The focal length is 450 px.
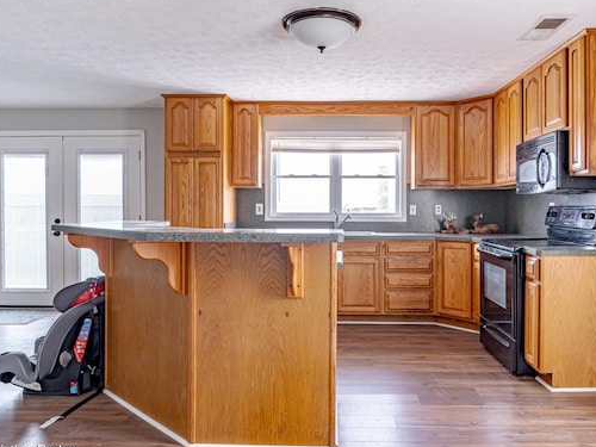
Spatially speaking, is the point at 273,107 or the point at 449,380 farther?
the point at 273,107

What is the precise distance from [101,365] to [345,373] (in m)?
1.50

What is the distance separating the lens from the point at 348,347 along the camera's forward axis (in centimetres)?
358

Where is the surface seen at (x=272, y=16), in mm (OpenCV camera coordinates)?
(-142, -1171, 2521)

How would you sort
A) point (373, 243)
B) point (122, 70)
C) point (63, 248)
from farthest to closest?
point (63, 248) > point (373, 243) > point (122, 70)

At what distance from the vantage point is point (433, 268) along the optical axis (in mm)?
4240

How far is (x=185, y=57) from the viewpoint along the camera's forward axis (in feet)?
10.6

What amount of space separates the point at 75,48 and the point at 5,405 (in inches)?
89.2

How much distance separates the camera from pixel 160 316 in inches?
88.0

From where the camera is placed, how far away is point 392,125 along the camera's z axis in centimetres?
469

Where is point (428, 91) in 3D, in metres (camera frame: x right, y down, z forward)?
(1.19, -1.21, 4.00)

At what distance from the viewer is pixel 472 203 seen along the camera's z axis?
4675 millimetres

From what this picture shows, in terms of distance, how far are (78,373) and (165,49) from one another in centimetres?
212

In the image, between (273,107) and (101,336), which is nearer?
(101,336)

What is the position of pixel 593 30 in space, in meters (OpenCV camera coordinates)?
(1.80, -1.18, 2.61)

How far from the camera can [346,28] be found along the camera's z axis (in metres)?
2.50

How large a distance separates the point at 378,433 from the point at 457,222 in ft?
9.92

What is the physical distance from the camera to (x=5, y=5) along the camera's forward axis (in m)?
2.49

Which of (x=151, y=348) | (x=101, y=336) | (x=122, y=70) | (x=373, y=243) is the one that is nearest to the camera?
(x=151, y=348)

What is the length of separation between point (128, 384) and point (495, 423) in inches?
77.2

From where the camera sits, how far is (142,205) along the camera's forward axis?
4929 millimetres

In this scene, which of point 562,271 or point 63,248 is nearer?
point 562,271

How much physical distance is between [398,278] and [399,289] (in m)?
0.10
